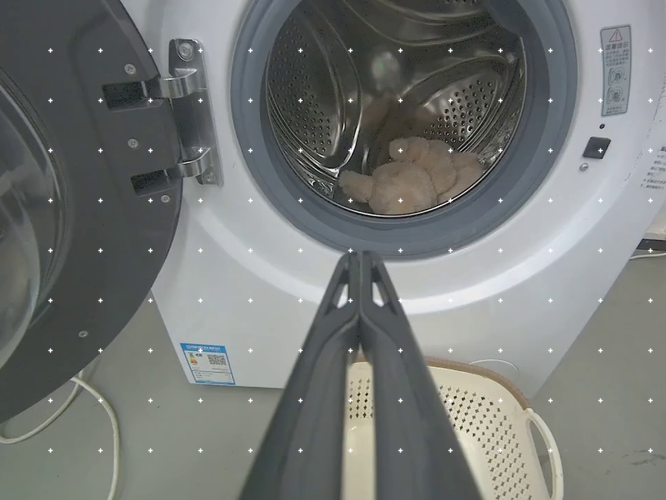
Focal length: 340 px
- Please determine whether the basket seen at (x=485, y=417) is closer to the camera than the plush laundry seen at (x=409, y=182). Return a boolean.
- true
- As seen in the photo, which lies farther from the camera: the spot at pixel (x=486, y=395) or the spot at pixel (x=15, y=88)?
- the spot at pixel (x=486, y=395)
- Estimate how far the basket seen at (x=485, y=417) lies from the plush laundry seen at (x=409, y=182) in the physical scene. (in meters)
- ~0.413 meters
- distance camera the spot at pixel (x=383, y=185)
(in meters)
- ~0.630 meters
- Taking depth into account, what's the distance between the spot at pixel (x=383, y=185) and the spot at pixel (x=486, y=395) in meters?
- ~0.393 meters
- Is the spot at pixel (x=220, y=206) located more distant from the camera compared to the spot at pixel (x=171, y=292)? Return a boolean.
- false
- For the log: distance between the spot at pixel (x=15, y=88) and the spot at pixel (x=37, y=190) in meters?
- ~0.072 meters
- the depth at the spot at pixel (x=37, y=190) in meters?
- ~0.266 meters
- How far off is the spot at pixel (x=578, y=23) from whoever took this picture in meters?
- ~0.264 meters
